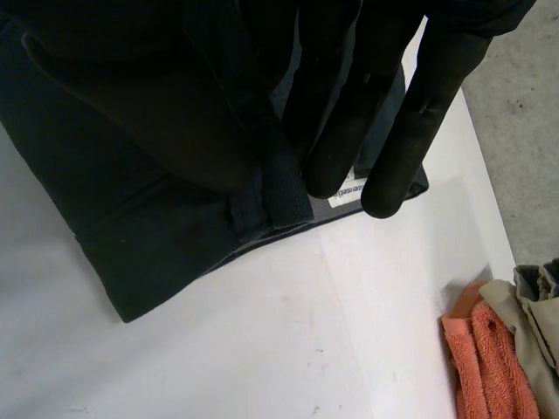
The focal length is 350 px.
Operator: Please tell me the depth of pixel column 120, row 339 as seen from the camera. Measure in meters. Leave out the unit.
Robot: 0.143
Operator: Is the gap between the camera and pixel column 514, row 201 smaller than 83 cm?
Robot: yes
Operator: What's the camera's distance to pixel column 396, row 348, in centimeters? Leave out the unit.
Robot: 28.5
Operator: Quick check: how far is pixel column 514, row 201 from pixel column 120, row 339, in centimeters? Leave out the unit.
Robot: 69.8
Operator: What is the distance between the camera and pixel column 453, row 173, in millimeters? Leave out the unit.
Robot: 484
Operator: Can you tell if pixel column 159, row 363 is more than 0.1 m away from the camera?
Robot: yes
